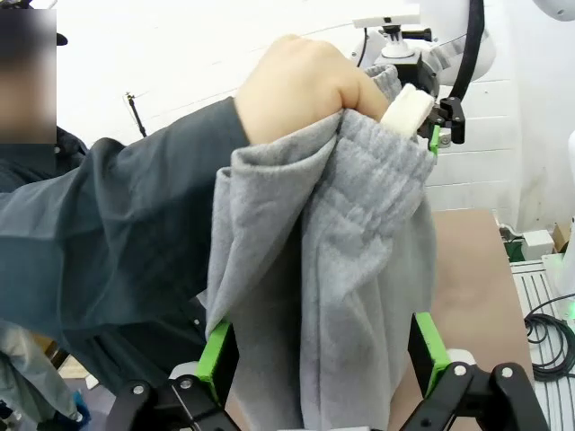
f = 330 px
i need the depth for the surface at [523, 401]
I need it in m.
0.063
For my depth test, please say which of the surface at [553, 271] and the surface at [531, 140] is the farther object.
surface at [531, 140]
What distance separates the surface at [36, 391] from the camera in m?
1.260
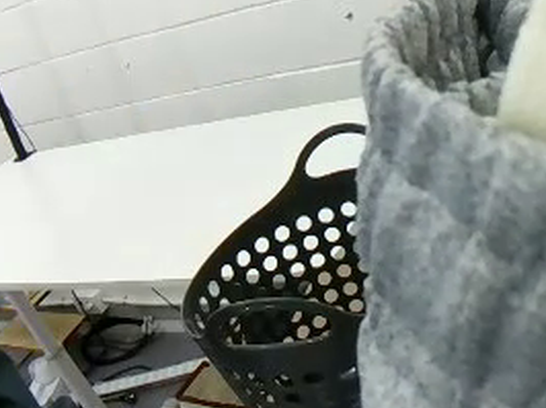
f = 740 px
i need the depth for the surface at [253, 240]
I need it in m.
0.686
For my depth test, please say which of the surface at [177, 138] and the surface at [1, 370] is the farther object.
surface at [177, 138]
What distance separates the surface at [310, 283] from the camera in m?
0.719
